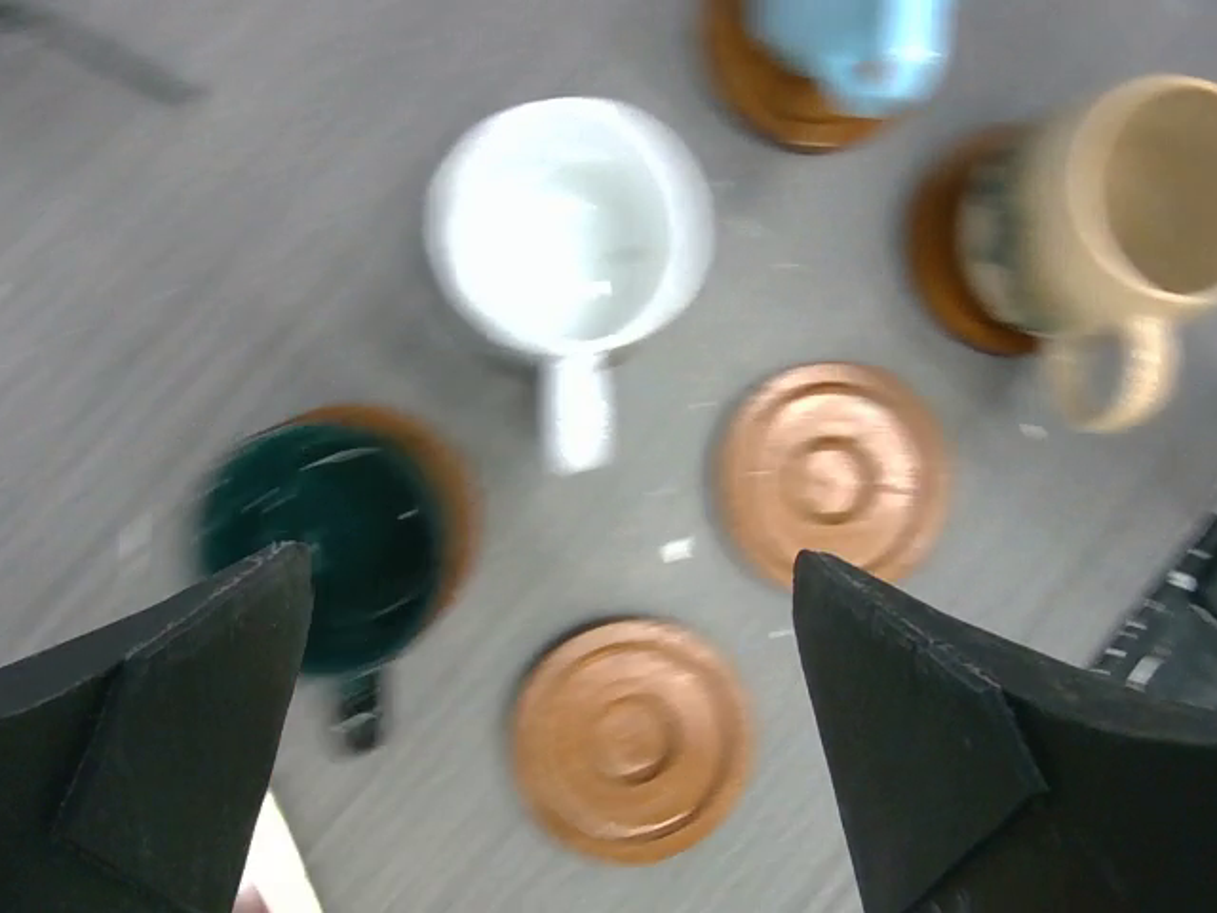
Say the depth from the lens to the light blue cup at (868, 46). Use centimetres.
30.2
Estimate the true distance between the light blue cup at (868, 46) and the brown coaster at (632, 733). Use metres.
0.296
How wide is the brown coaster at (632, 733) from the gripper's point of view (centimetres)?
10.8
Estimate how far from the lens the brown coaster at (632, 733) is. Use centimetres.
37.1
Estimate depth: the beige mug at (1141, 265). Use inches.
13.2
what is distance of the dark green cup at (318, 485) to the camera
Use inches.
12.6
